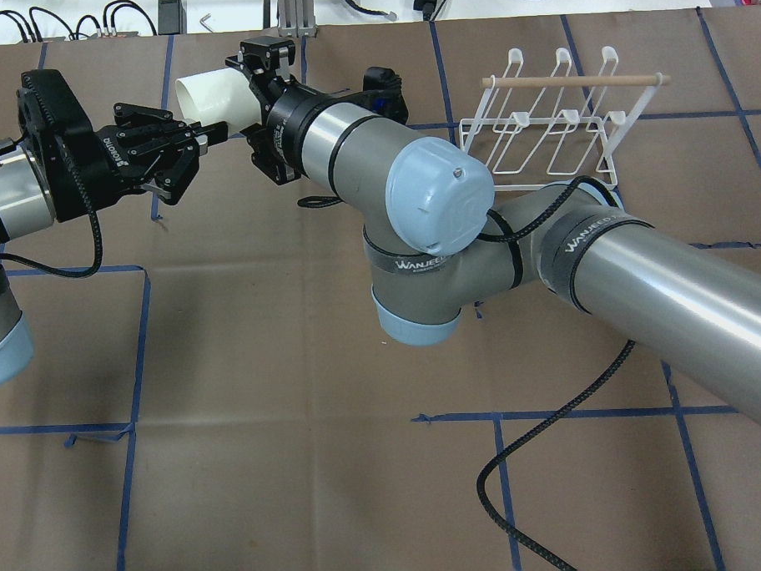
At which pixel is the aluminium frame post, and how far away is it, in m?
(296, 20), 1.036 m
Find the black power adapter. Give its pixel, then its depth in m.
(172, 15), 1.198 m
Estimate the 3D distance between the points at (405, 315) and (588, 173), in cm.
58.7
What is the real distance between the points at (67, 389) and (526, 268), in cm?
64.1
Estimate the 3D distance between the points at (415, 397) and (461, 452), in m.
0.090
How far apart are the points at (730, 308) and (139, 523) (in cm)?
68.0
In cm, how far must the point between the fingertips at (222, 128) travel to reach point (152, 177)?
9.4
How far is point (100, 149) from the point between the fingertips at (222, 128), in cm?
13.3
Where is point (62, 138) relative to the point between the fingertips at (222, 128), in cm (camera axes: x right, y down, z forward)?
-10.4, 4.3, -14.8
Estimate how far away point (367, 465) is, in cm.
76.1
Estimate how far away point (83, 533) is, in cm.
74.4
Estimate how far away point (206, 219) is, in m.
0.923
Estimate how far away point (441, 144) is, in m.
0.415
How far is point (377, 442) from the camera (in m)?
0.772
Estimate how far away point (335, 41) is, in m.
1.060
